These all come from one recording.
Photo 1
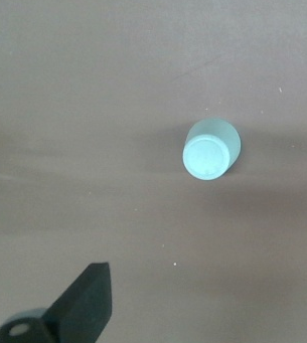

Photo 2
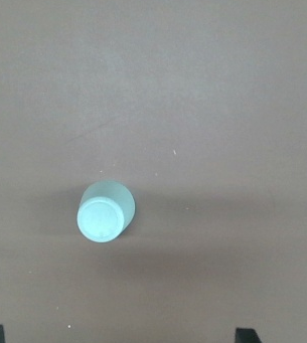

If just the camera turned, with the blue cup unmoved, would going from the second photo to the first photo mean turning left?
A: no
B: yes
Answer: B
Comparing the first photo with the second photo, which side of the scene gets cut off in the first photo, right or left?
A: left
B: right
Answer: B
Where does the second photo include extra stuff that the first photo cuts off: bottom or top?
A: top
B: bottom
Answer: A
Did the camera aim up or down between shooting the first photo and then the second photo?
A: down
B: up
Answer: B
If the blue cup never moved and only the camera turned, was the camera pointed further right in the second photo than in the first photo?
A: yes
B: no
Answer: A
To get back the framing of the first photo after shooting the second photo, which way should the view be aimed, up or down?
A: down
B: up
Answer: A
